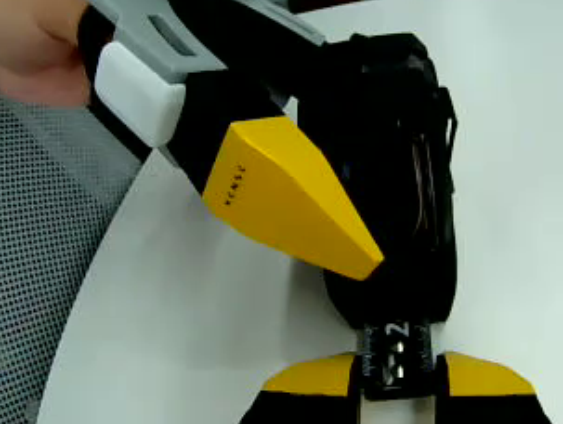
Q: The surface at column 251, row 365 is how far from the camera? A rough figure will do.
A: Approximately 6 in
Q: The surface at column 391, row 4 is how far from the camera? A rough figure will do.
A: Approximately 15 in
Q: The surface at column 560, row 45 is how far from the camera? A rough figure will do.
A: Approximately 9 in
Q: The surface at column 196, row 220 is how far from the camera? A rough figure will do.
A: Approximately 9 in
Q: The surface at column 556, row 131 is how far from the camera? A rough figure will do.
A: Approximately 7 in
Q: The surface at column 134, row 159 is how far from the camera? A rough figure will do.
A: Approximately 12 in
